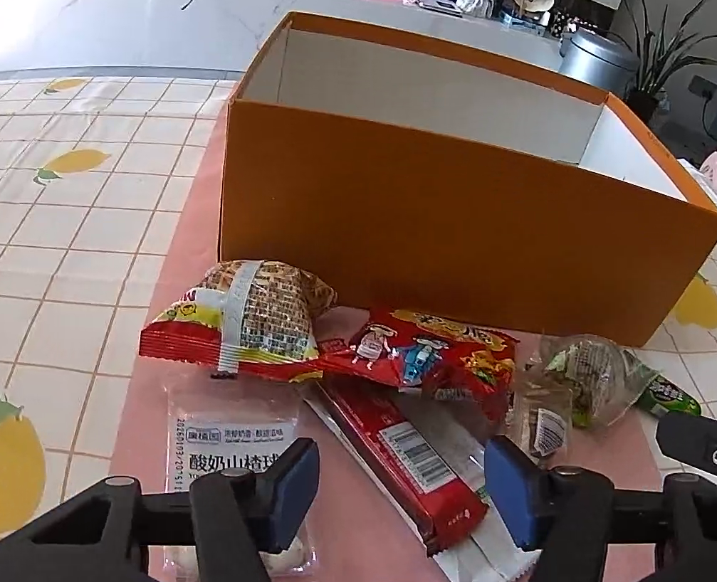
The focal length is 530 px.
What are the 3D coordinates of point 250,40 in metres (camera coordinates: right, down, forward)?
(-0.359, -0.812, 1.566)

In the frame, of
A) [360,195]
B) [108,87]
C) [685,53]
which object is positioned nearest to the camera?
[360,195]

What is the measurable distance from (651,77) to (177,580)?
2.223 meters

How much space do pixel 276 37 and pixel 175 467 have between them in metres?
0.283

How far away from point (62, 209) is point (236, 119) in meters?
0.187

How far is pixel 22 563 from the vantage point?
0.197ft

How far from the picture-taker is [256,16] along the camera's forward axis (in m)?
1.510

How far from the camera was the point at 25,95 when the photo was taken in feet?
1.526

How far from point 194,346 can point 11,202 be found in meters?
0.237

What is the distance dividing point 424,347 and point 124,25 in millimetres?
1714

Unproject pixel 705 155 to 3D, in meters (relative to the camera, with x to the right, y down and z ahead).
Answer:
(1.659, -0.689, 2.113)

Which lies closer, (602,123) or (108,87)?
(602,123)

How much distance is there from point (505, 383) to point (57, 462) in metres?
0.208

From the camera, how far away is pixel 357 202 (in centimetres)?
26.6

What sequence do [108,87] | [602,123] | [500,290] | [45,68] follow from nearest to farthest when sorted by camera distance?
[500,290] < [602,123] < [108,87] < [45,68]

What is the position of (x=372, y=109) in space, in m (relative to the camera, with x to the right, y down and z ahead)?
(0.011, -0.159, 0.445)

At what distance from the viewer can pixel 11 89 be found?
1.558ft

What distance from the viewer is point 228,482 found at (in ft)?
0.323

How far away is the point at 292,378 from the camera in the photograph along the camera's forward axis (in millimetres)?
228

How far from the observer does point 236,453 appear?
214 mm

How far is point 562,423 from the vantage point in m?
0.225

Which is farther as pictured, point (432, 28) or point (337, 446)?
point (432, 28)

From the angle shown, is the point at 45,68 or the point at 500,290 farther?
the point at 45,68
